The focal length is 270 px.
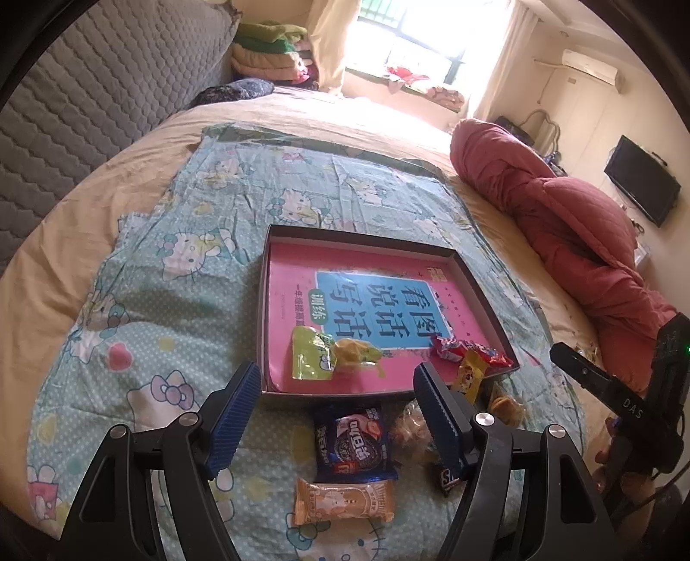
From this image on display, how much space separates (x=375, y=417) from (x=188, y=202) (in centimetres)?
39.8

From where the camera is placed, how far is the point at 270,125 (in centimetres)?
66.3

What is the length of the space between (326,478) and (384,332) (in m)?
0.171

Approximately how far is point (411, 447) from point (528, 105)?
375.5 cm

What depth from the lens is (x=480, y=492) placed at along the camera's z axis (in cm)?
4.4

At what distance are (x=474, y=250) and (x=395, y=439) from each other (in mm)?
449

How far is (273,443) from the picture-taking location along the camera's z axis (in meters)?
0.185

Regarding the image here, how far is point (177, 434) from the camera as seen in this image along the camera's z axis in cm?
6.4

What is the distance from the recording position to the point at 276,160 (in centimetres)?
51.4

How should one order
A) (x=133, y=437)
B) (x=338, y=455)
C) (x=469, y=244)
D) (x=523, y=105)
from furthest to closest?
(x=523, y=105)
(x=469, y=244)
(x=338, y=455)
(x=133, y=437)

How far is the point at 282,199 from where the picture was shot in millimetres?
425

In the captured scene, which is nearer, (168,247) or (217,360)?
(217,360)

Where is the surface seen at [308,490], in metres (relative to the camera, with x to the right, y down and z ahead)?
(-0.023, 0.145, 0.159)

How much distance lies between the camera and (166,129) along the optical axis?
0.513 meters

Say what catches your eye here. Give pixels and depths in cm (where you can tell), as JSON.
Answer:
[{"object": "cookie pack", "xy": [352, 445], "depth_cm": 18.8}, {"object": "tray", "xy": [264, 302]}, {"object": "window", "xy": [410, 48]}]

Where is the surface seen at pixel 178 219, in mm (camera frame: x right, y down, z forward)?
(-234, -111, 325)

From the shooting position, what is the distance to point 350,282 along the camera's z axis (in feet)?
1.102

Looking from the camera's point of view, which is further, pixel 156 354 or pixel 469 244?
pixel 469 244
